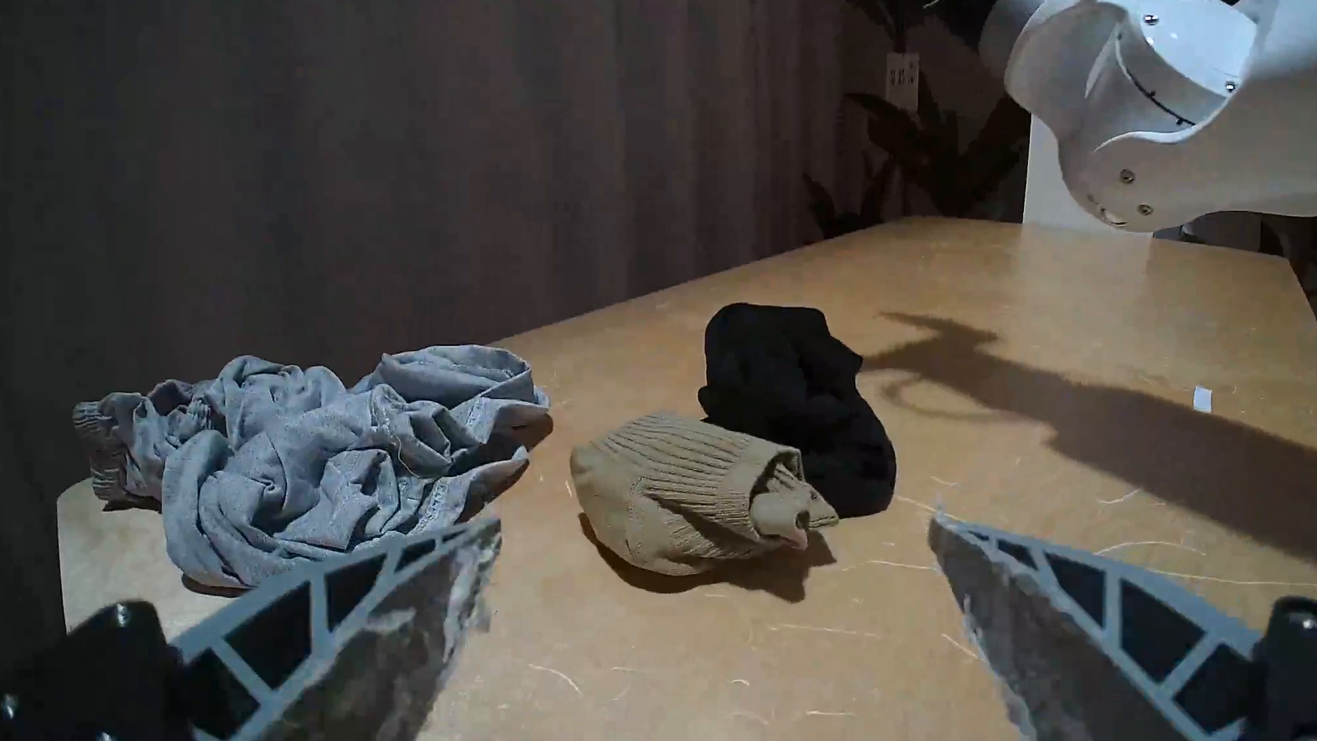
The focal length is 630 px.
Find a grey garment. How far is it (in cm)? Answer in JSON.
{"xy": [269, 466], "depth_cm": 25.1}
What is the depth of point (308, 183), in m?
0.856
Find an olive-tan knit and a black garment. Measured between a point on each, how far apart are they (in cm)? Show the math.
Olive-tan knit: pixel (678, 494), depth ≈ 24.1 cm
Black garment: pixel (782, 377), depth ≈ 30.7 cm
Difference across the image ≈ 6.2 cm
Depth difference = 30.7 − 24.1 = 6.6 cm
Total distance = √(difference across the image² + depth difference²) = √(6.2² + 6.6²) = 9.1 cm
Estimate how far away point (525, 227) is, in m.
1.123
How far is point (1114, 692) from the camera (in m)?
0.063
